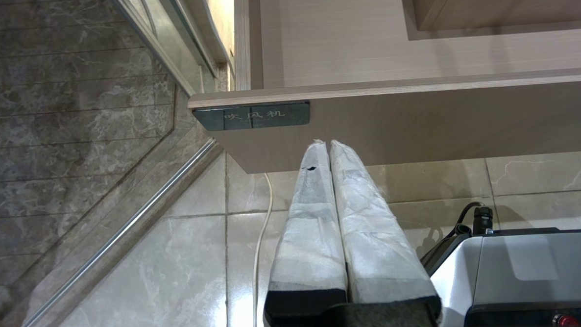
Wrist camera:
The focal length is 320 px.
* **the pale floor tiles seen at x=182, y=261 observed depth:** 0.628 m
* **the spot at x=192, y=2 observed depth:** 0.550 m
* **the spot at x=400, y=103 observed depth:** 0.269 m
* **the small dark label seen at x=253, y=115 observed depth:** 0.272 m
* **the spot at x=259, y=198 observed depth:** 0.676 m
* **the spot at x=176, y=244 observed depth:** 0.636 m
* **distance between the pale floor tiles seen at x=182, y=261 and the small dark label seen at x=253, y=115:** 0.465 m
